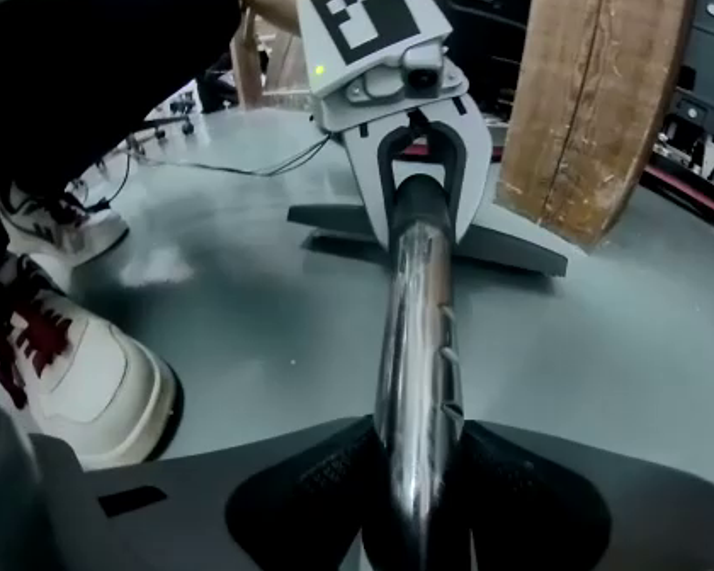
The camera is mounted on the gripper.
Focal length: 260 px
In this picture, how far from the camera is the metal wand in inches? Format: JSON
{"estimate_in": 4.0}
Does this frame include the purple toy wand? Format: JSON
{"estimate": false}
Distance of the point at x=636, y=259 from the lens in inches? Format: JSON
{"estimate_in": 8.2}
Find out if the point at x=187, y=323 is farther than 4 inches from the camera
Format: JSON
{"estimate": true}
